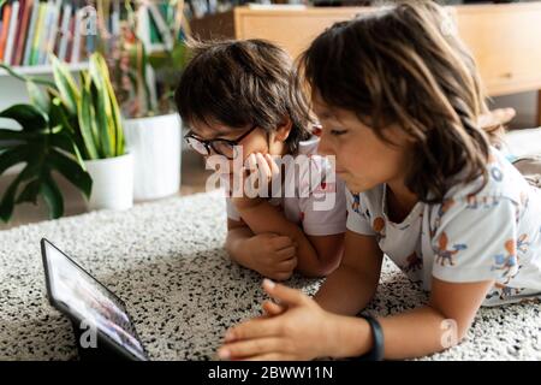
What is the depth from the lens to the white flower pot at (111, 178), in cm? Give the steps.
Edge pixels: (109, 158), (109, 209)
Actual size parallel to the image plane ≈ 15.1 cm
Apparent size = 209 − 158 = 51 px
Focal length ≈ 530 px
Depth = focal length × actual size / apparent size = 530 × 15.1 / 51 = 156.9 cm
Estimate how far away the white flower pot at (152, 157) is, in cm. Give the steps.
Edge pixels: (153, 116), (153, 199)
Actual size parallel to the image plane ≈ 27.1 cm
Apparent size = 199 − 116 = 83 px
Depth = focal length × actual size / apparent size = 530 × 27.1 / 83 = 173.0 cm
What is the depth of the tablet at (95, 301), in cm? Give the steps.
Edge pixels: (46, 238), (114, 359)
Actual size parallel to the image plane ≈ 18.2 cm
Apparent size = √((114 − 46)² + (359 − 238)²) = 139 px
Depth = focal length × actual size / apparent size = 530 × 18.2 / 139 = 69.4 cm
